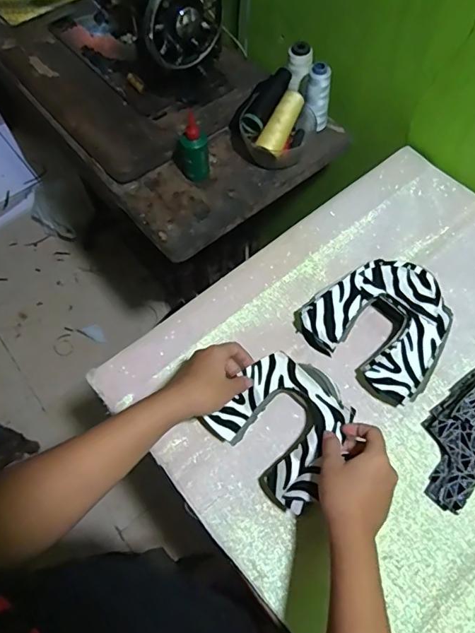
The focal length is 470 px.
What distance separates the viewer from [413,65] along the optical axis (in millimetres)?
664

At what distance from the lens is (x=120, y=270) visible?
1.56 metres

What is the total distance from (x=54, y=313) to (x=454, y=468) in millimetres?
1302

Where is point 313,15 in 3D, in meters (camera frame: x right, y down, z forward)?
(0.125, -0.496, 0.745)

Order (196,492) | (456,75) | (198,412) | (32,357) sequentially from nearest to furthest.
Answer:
(198,412) → (196,492) → (456,75) → (32,357)

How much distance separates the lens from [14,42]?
918mm

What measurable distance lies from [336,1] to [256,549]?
76.8 centimetres

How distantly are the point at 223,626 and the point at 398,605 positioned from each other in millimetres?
240

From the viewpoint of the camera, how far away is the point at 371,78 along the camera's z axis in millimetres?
733

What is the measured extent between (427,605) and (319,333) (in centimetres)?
29.9

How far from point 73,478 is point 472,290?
0.55 metres

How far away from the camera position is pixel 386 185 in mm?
713

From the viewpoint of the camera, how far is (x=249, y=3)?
0.83 m

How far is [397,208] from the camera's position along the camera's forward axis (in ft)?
2.29

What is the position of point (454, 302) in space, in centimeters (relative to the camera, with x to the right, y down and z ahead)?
(29.3, -1.9, 63.7)

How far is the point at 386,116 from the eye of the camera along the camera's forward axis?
760 mm

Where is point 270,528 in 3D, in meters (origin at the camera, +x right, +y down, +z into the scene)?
(0.035, 0.227, 0.523)

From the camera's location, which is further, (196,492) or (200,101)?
(200,101)

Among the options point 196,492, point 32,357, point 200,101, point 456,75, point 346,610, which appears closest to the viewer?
point 346,610

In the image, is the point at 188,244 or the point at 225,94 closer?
the point at 188,244

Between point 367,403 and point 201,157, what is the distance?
1.415ft

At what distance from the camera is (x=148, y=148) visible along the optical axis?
2.519 ft

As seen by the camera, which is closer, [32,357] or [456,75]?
[456,75]
